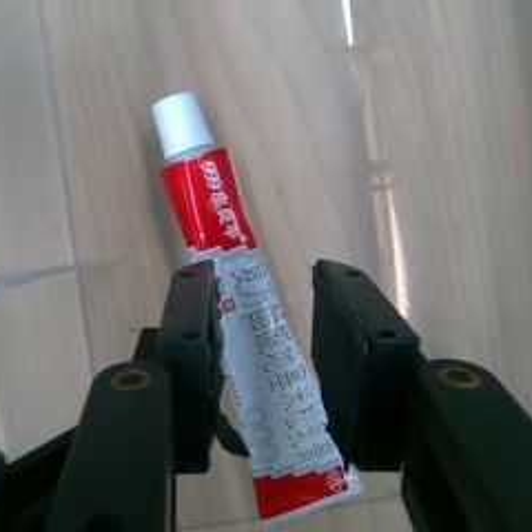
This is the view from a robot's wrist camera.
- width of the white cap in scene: 1.4 cm
